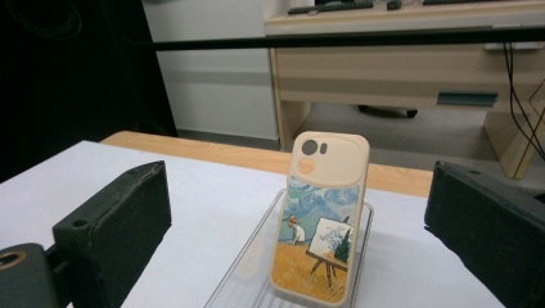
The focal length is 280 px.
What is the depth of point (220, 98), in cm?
172.1
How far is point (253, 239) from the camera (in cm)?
34.8
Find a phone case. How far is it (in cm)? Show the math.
Position in the image: (319, 223)
Opposite edges: (281, 211), (359, 223)
Size in the image = √((359 - 281)² + (223 - 211)²) = 79 px
Physical size ≈ 7.8 cm
Depth = focal length · physical size / size in the image = 280 · 7.8 / 79 = 27.6 cm
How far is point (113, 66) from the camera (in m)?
1.479
